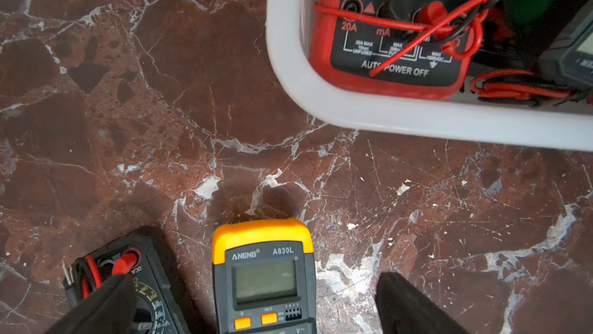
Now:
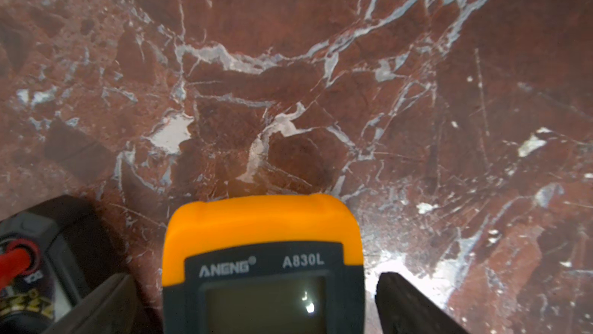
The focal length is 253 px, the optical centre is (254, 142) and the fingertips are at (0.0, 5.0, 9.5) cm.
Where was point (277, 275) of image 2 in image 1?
[270, 259]
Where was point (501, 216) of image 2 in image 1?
[392, 229]
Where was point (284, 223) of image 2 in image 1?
[272, 232]
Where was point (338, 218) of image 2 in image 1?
[300, 229]
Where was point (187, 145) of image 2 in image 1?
[216, 194]
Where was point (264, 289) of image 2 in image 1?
[263, 267]
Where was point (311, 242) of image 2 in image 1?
[286, 241]
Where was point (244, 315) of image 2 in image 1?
[254, 281]
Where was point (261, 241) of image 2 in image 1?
[261, 241]
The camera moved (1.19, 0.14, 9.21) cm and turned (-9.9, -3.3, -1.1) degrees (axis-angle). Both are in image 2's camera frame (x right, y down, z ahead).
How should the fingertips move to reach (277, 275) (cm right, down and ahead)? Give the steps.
Match in image 1: (270, 259)
Lens distortion: small, but non-square pixels can throw off triangulation
Depth ≈ 8.4 cm
Right of the camera ≈ 0.8 cm
Down from the camera ≈ 4.1 cm
Offset = (right, down, depth) - fingertips = (0.8, 4.1, 8.4) - (0.0, 5.0, 9.5) = (0.8, -0.9, -1.1) cm
Is that point where the fingertips would close? maybe
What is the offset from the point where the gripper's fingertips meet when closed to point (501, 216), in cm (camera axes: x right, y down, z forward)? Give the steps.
Match in image 1: (392, 229)
Lens distortion: small
Without the rotation = (392, 229) rotated by (9.9, 3.3, 1.1) degrees = (404, 187)
Disparity in x = 404 - 501 = -97 px
Pixels from centre = 404 - 254 = 150 px
Depth = (focal length × move right - pixels from centre × move ahead) / disparity = (253 × 1.19 - 150 × 9.21) / (-97) = (301.07 - 1381.5) / (-97) = -1080.43 / (-97) = 11.1 cm
Right of the camera ≈ 10.8 cm
Down from the camera ≈ 3.0 cm
Offset = (right, down, depth) - fingertips = (10.8, 3.0, 11.1) - (0.0, 5.0, 9.5) = (10.8, -2.0, 1.6) cm
Is that point where the fingertips would close? no
